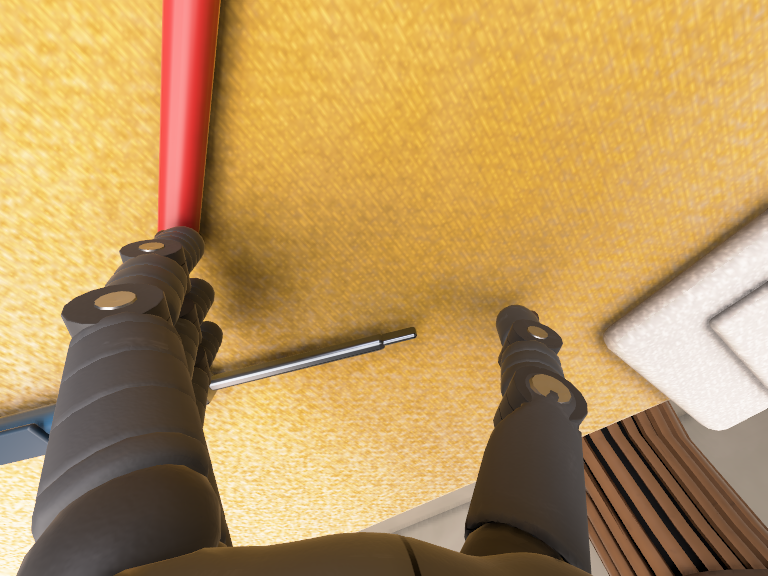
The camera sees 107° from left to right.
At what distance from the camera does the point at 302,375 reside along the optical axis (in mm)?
178

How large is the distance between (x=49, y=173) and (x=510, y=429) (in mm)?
195

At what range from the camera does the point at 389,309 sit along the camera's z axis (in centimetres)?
15.7

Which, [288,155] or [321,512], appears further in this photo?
[321,512]

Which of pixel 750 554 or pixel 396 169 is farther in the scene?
pixel 750 554

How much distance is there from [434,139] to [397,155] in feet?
0.053

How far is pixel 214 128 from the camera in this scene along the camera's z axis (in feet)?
0.369

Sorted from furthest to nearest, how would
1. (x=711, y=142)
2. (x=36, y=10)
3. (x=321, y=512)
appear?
(x=321, y=512) → (x=711, y=142) → (x=36, y=10)

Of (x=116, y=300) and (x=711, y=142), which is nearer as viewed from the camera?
(x=116, y=300)

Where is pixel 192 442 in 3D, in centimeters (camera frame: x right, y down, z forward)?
(-2.9, 2.4, 4.4)

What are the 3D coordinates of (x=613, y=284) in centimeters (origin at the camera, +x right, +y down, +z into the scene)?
(12.5, -0.2, 15.6)

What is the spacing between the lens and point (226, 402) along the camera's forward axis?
187 millimetres

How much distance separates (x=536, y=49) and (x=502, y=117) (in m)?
0.023

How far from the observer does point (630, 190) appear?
0.432ft

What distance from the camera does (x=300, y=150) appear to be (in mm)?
118

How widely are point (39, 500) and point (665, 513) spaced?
763 mm

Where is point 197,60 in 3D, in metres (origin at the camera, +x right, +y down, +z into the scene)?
(-0.060, -0.074, 0.093)

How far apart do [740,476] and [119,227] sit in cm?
208.5

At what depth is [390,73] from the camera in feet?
0.349

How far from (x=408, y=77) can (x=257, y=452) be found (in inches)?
9.87

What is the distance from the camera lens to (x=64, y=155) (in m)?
0.115

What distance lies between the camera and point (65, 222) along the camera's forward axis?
0.127m

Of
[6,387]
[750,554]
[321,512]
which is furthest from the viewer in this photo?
[750,554]
